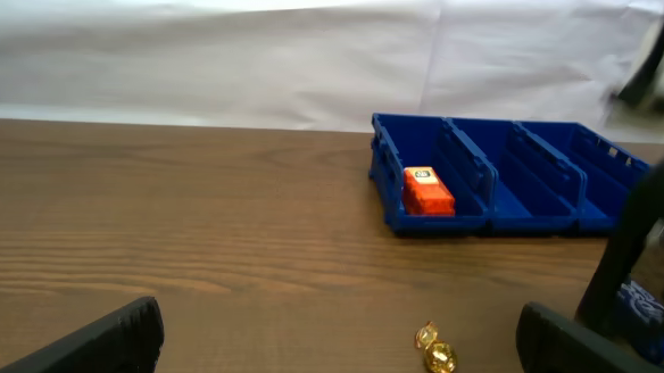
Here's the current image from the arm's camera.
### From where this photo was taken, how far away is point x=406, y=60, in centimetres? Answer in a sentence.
Relative to the camera, point x=406, y=60 sits at a depth of 56.7 cm.

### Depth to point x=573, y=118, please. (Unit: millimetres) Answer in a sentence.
Measured from the camera, point x=573, y=118 is 647 mm away.

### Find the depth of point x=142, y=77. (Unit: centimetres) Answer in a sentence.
The distance between the lens and point x=142, y=77 is 56.1 cm.

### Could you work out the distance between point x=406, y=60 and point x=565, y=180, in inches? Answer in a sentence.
As the crow flies, point x=406, y=60 to point x=565, y=180 is 11.3 in.

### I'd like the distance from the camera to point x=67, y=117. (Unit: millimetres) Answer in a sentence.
Relative to the camera, point x=67, y=117 sits at a depth of 586 mm.

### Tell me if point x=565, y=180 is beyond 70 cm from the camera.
nope

